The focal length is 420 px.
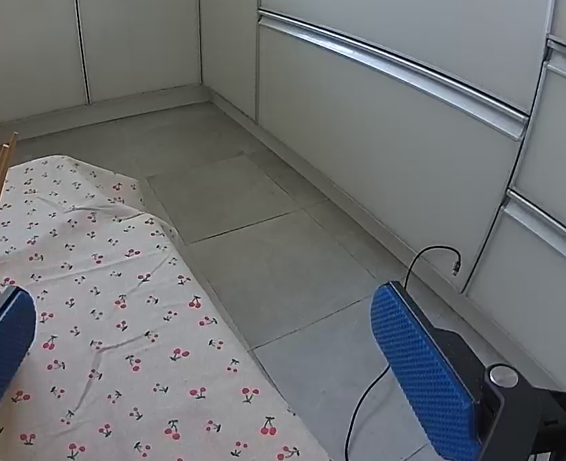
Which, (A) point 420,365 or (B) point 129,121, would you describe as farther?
(B) point 129,121

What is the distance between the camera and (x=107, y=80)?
47.51 inches

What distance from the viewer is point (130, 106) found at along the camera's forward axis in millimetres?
1307

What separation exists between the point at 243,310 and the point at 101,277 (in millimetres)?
360

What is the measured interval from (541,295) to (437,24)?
0.433 m

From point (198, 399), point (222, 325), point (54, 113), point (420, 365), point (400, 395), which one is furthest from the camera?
point (54, 113)

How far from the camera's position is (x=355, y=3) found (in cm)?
68.2

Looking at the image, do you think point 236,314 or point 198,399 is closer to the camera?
point 198,399

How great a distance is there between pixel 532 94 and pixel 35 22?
4.071ft

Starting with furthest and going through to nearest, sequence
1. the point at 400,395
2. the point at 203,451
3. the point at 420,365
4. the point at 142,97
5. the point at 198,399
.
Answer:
the point at 142,97 > the point at 400,395 > the point at 198,399 > the point at 203,451 > the point at 420,365

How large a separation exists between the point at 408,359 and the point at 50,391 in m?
0.330

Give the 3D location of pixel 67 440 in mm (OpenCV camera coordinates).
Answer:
(-164, 179, 279)

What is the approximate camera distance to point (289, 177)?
1110 millimetres

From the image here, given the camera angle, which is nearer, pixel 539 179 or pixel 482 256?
pixel 539 179

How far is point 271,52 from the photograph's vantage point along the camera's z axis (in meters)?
0.977

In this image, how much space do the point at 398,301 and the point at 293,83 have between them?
906mm

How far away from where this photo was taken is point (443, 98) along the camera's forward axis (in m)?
0.603

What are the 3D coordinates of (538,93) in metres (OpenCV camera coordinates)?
(0.346, -0.161, 0.459)

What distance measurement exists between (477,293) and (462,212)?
0.465 feet

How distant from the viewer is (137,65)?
1.231 metres

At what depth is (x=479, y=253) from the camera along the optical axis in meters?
0.636

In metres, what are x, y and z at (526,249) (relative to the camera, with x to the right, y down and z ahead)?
(0.366, 0.040, 0.551)

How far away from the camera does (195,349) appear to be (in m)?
0.373
